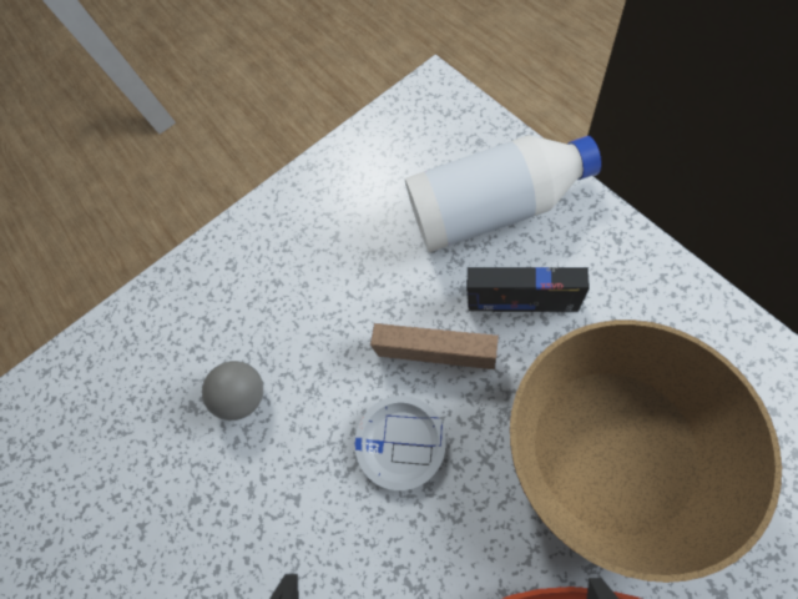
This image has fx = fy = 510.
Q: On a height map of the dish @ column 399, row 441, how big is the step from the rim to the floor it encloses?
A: 7 millimeters
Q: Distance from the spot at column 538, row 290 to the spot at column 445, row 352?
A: 74 millimeters
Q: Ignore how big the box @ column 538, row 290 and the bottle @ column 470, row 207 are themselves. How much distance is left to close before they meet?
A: 32 millimeters
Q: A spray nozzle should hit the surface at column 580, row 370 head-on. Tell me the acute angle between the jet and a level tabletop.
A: 30°
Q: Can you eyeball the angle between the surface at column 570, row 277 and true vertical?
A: 90°
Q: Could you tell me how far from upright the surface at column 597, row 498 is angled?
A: 90°
